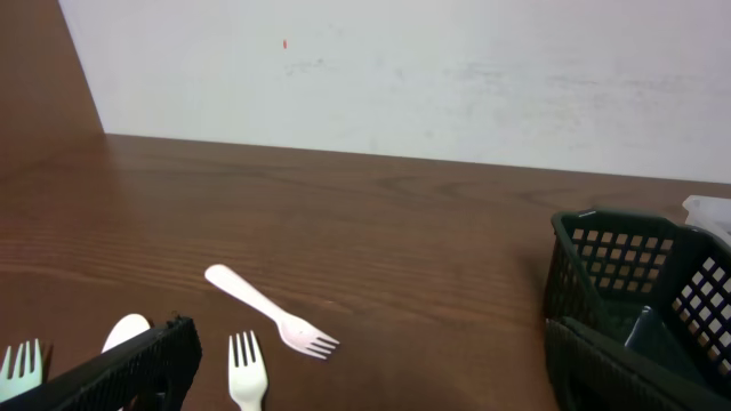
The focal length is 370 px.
> Does the gripper move away from the black basket at (641, 273) when it travels right? Answer yes or no.
no
> Please indicate whether the white basket at (704, 212) is to the right or left of the gripper jaws in the image.
right
> would the gripper's fingertips end up short of the black basket at (641, 273) after going 8 centimeters forward? Answer yes or no.
yes
